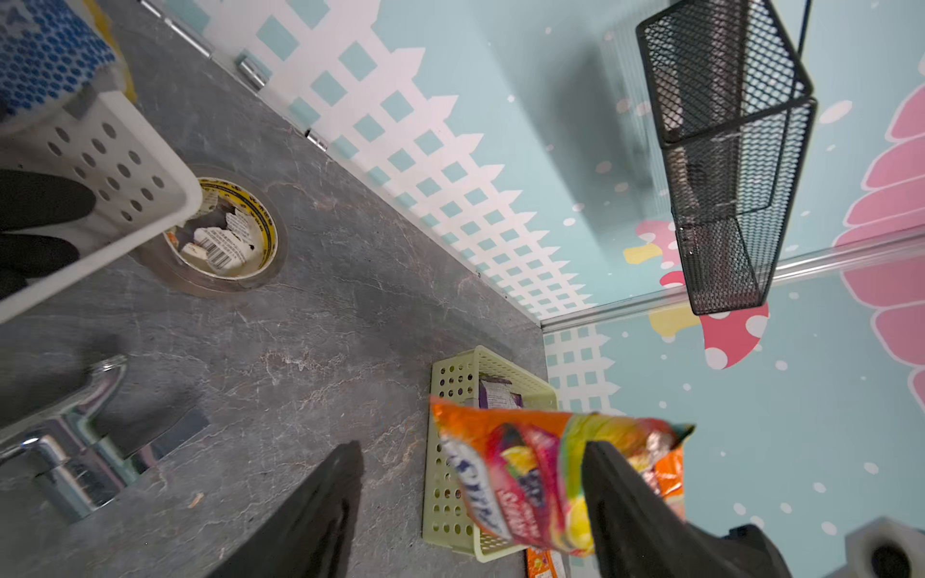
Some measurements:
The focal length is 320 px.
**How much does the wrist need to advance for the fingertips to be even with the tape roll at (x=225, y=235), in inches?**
7.3 inches

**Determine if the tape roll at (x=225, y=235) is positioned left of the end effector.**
yes

